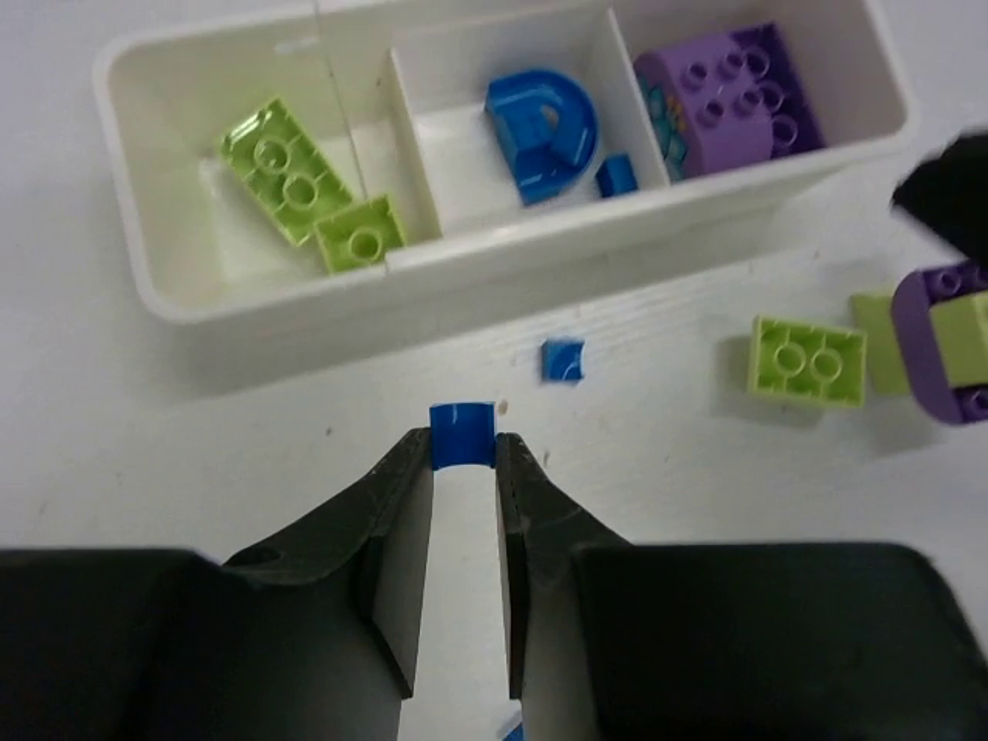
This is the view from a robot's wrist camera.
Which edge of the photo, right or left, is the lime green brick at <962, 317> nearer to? right
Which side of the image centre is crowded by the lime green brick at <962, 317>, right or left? right
